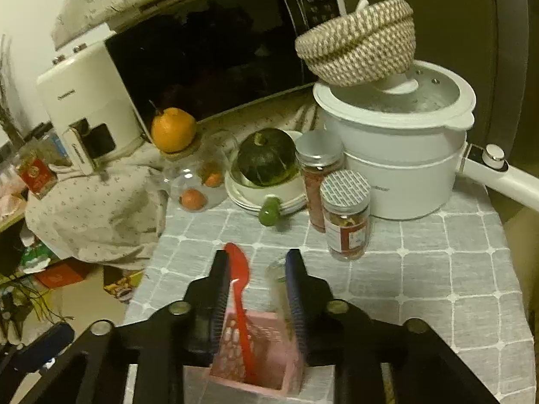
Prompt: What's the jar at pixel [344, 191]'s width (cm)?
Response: 5.3

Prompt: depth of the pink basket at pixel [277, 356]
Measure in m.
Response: 0.266

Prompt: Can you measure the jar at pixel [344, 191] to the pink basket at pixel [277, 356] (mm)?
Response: 206

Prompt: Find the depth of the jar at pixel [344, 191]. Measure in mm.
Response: 281

